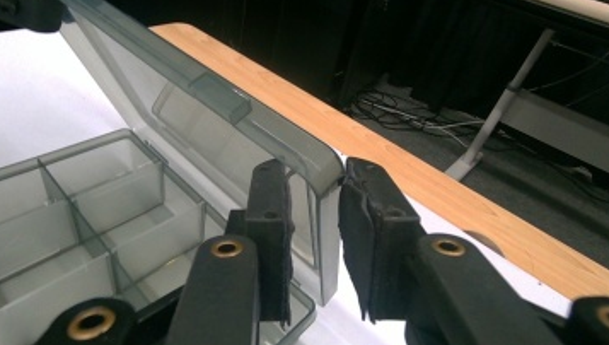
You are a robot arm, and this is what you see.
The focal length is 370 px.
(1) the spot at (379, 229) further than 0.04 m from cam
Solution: Yes.
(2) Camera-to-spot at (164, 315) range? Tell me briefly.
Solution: I'd say 0.06 m.
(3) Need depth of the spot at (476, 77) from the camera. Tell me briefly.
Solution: The depth is 1.85 m.
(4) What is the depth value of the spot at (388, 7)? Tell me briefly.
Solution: I'd say 1.47 m.
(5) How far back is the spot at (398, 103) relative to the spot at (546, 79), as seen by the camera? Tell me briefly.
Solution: 0.46 m, approximately.
